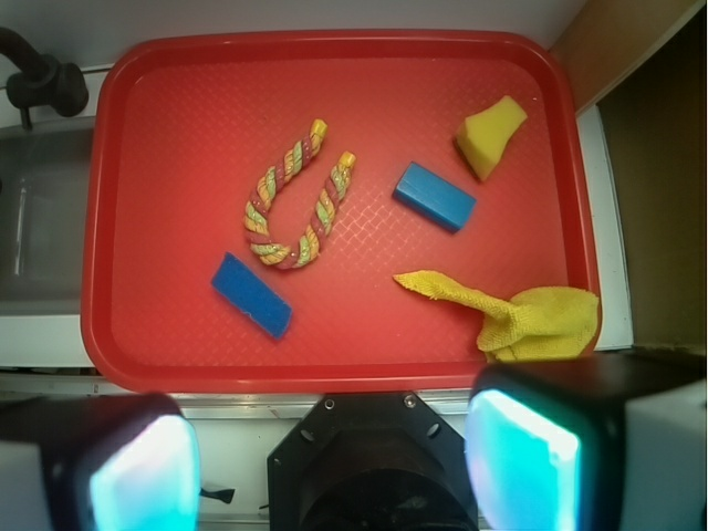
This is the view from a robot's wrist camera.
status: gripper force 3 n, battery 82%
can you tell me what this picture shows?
a robot gripper's view of a few small colorful items, including a twisted rope and a yellow cloth, spread out on a red surface next to a sink.
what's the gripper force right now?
the gripper force is 3 n.
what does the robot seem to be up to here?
maybe picking up or sorting small items
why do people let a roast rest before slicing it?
so it keeps its juices
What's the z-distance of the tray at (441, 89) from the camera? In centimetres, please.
30.1 cm
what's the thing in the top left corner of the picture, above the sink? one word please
faucet
